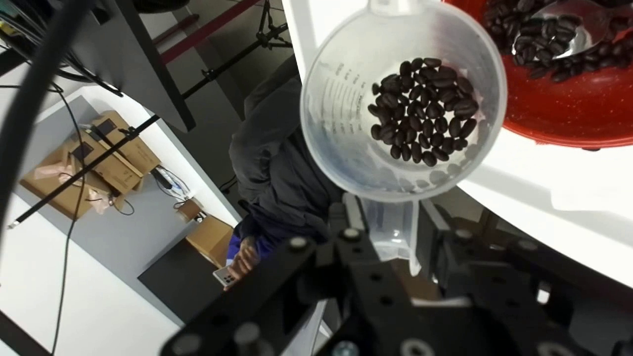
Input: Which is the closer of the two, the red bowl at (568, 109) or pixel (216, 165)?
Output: Looking at the red bowl at (568, 109) and pixel (216, 165), the camera sits closer to the red bowl at (568, 109).
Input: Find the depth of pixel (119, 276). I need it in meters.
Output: The distance between the lens and pixel (119, 276) is 2.059 m.
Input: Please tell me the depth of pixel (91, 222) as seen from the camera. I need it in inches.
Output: The camera is separated from pixel (91, 222) by 75.9 in.
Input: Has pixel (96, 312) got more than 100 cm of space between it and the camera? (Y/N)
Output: Y
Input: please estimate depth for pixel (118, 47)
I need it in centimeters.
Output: From the lens, pixel (118, 47) is about 42.6 cm away.
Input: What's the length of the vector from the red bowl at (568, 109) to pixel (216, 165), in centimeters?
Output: The 3D distance between the red bowl at (568, 109) and pixel (216, 165) comes to 239.3 cm.
